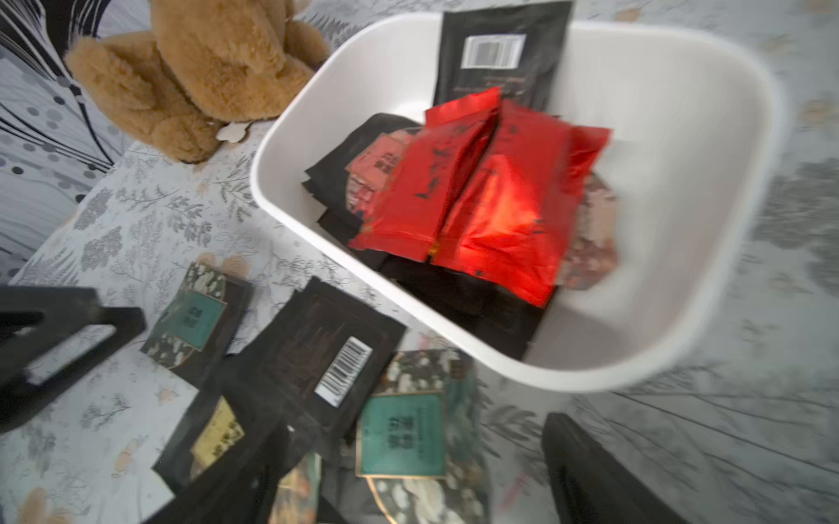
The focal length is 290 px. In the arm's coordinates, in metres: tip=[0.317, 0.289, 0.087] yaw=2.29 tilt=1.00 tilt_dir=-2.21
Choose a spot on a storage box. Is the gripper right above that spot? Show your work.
Storage box: pixel (744, 136)
Where the gripper would land: (456, 432)
Error right in the image ≈ 0.128 m
Error up in the image ≈ 0.093 m
Image right, in the arm's axes = (cos(yaw), sin(yaw)) = (cos(2.29), sin(2.29)) = (-0.659, 0.752)
Image up, in the arm's axes = (-sin(yaw), cos(yaw)) = (-0.752, -0.659)
Move = error right × image right + error up × image up = 0.128 × (-0.659, 0.752) + 0.093 × (-0.752, -0.659) = (-0.154, 0.035) m
Target = tip + move = (0.317, 0.289) + (-0.154, 0.035) = (0.163, 0.324) m
Distance to move = √((-0.154)² + 0.035²) = 0.158 m
Lined up (within 0.02 m)? 0.158 ≥ 0.02, so no
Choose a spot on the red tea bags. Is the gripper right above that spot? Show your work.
Red tea bags: pixel (499, 213)
Where the gripper would land: (456, 432)
Error right in the image ≈ 0.035 m
Error up in the image ≈ 0.077 m
Image right, in the arm's axes = (cos(yaw), sin(yaw)) = (cos(2.29), sin(2.29)) = (-0.659, 0.752)
Image up, in the arm's axes = (-sin(yaw), cos(yaw)) = (-0.752, -0.659)
Move = error right × image right + error up × image up = 0.035 × (-0.659, 0.752) + 0.077 × (-0.752, -0.659) = (-0.081, -0.024) m
Target = tip + move = (0.317, 0.289) + (-0.081, -0.024) = (0.236, 0.265) m
Distance to move = √((-0.081)² + (-0.024)²) = 0.084 m
Lined up (within 0.02 m)? 0.084 ≥ 0.02, so no
